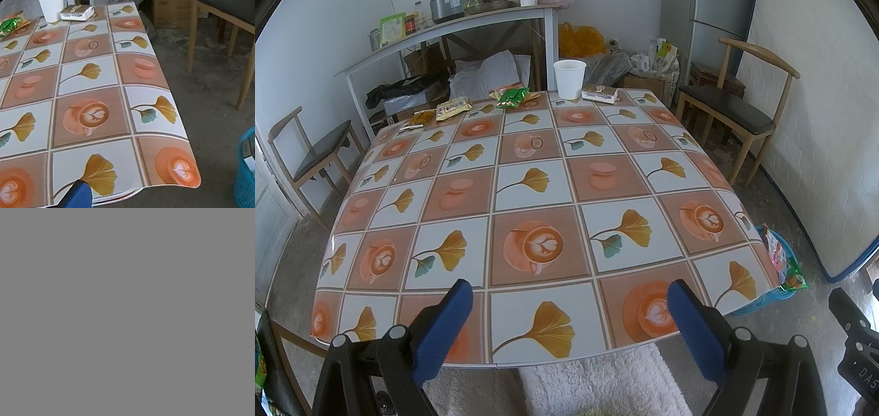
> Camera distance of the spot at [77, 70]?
Estimated at 37.9 centimetres.
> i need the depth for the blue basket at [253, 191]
I'd estimate 49.9 centimetres.
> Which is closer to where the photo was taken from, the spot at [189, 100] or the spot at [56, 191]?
The spot at [56, 191] is the nearer one.
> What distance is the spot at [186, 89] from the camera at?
105.6 centimetres or so.
